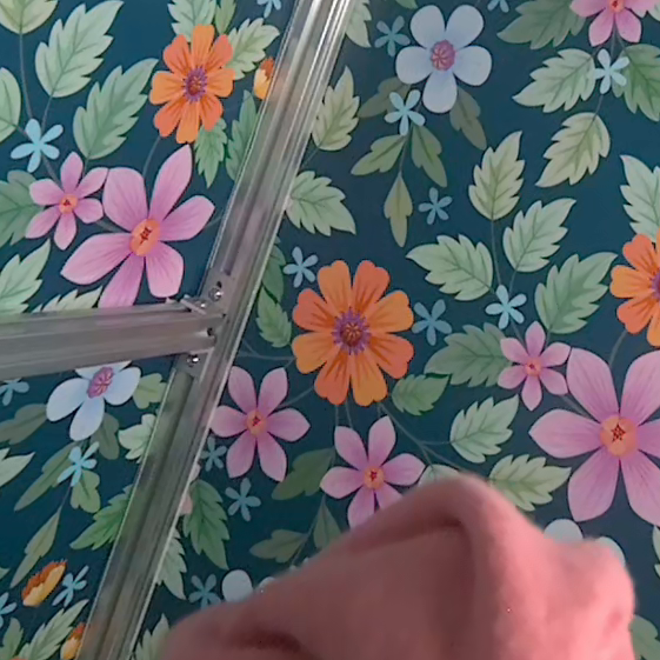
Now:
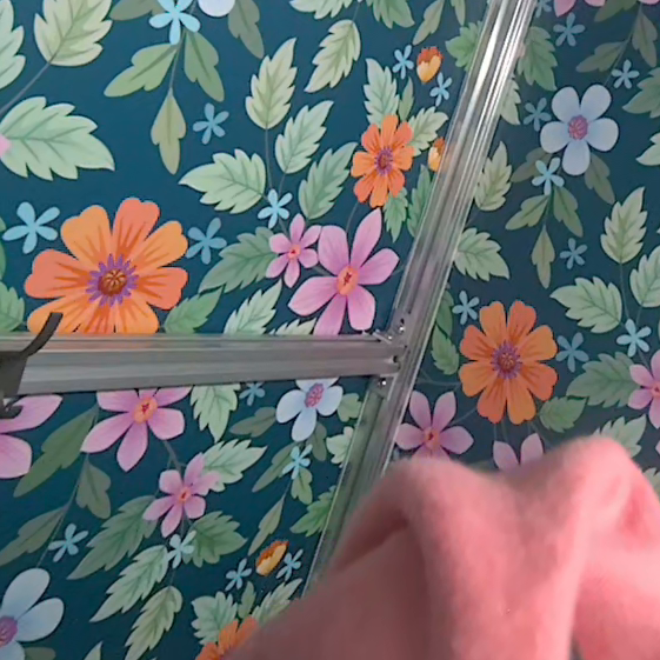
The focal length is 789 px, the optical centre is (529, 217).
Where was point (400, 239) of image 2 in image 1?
[216, 184]
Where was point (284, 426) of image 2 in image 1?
[58, 424]
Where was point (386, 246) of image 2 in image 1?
[198, 193]
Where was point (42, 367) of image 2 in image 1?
out of view
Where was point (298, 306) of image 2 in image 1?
[75, 273]
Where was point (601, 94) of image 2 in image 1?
[472, 17]
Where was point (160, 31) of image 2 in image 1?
out of view
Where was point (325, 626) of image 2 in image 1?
on the gripper
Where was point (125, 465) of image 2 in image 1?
out of view
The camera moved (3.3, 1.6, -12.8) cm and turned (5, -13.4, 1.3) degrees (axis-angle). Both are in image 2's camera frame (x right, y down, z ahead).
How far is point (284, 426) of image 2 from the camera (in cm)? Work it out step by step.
Match in image 1: (58, 424)
Lens distortion: small, but non-square pixels can throw off triangulation
Estimated depth: about 78.0 cm
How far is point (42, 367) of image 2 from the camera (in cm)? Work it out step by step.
Match in image 1: out of view, so can't triangulate
Estimated depth: about 52.5 cm
